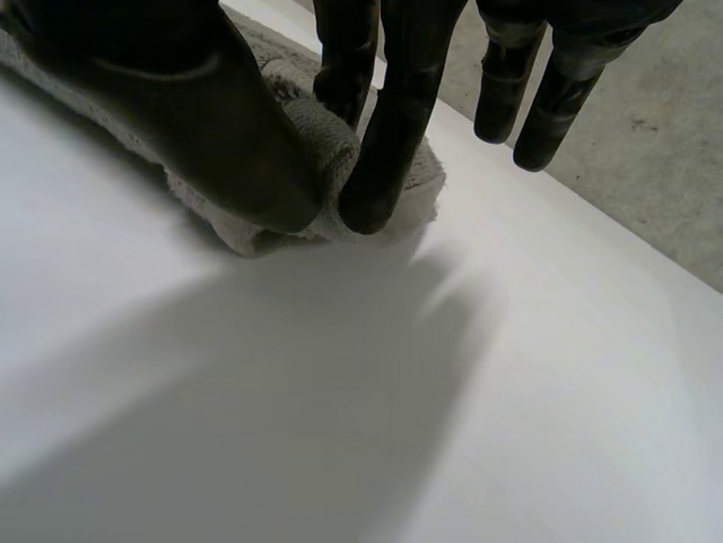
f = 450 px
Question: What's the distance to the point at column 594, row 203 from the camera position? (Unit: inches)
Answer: Roughly 23.1 inches

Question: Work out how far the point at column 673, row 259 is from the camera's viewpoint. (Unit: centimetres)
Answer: Roughly 55.8 centimetres

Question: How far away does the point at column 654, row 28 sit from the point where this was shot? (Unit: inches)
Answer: Roughly 19.9 inches

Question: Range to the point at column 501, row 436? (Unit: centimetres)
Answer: Roughly 20.4 centimetres

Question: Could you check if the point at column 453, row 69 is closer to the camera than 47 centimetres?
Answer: Nope

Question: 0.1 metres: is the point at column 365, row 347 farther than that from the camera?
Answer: Yep

